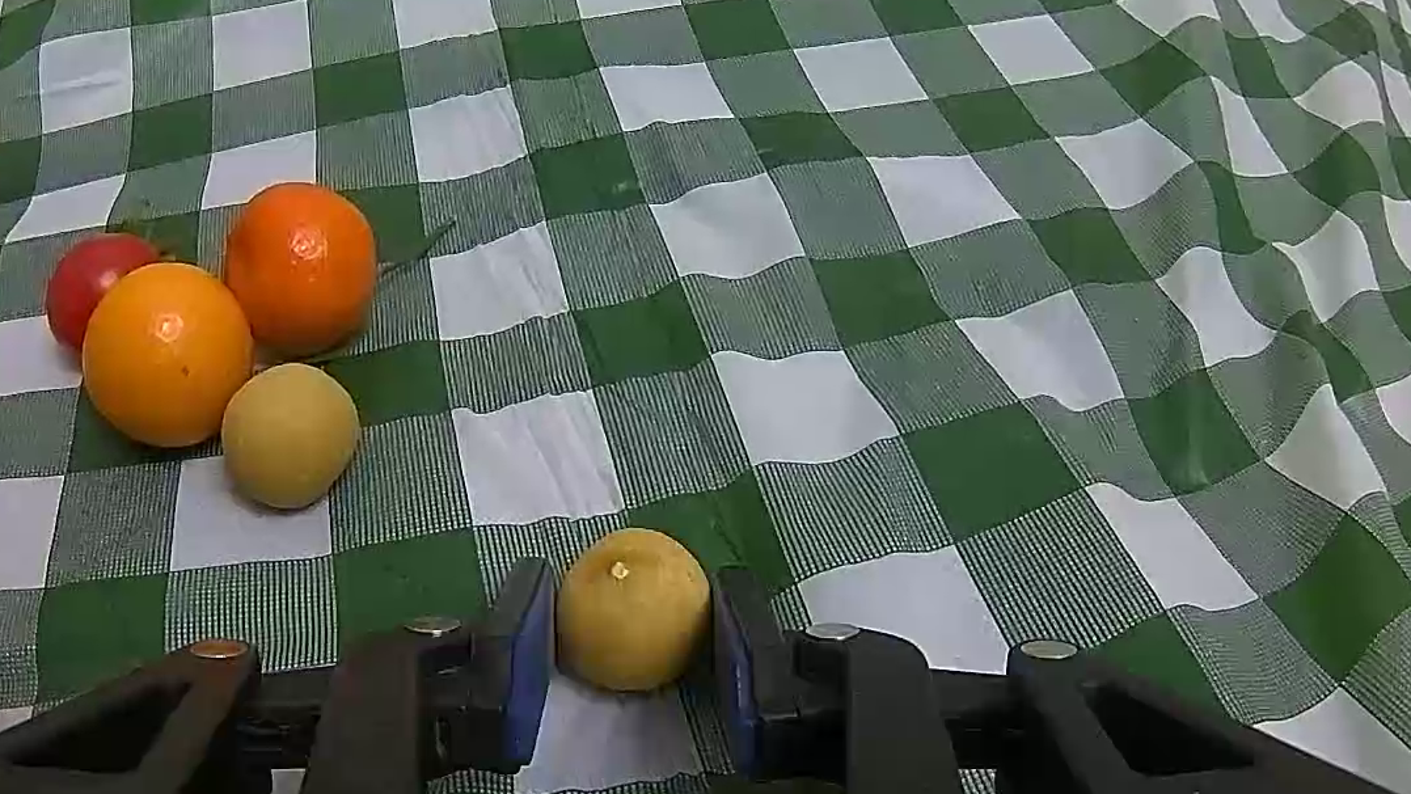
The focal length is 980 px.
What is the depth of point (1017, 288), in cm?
22.0
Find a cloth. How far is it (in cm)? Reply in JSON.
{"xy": [998, 26], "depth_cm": 29.4}
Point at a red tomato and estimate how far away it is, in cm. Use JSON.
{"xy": [89, 269], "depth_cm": 20.3}
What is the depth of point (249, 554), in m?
0.173
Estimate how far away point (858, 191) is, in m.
0.247
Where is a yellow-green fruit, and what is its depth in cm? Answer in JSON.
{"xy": [634, 600], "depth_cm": 13.4}
